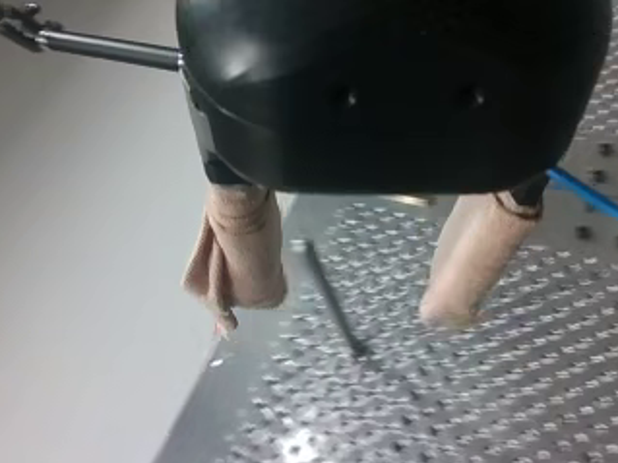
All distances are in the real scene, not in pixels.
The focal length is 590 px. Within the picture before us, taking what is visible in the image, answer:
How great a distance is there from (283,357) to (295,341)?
1.6cm

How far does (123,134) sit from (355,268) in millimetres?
337

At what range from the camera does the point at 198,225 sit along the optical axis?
0.578 m

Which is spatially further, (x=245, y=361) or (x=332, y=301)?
(x=245, y=361)

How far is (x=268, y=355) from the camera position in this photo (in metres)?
0.481

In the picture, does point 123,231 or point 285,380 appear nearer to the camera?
point 285,380

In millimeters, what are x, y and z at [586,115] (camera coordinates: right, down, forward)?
(255, -107, 539)

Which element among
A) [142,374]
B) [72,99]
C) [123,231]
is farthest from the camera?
[72,99]

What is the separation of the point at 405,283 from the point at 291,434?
0.152 metres

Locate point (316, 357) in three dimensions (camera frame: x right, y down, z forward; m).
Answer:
(0.006, 0.101, 0.470)

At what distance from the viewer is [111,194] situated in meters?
0.632

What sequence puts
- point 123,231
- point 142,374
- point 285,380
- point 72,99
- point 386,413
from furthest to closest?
point 72,99 > point 123,231 > point 142,374 > point 285,380 > point 386,413

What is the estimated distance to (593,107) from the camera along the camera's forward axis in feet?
1.782

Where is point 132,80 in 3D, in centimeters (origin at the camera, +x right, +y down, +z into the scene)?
(-21.5, -18.5, 73.7)

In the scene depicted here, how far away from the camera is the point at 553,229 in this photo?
48.2 centimetres

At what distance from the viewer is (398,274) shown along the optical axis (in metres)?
0.494

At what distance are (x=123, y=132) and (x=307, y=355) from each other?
0.367m

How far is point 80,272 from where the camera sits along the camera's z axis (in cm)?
58.1

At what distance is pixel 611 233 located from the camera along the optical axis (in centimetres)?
46.7

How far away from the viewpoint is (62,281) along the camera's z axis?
58.2 cm

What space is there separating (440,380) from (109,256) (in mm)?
341

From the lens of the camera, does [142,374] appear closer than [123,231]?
Yes

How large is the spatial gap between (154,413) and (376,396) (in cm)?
18.2
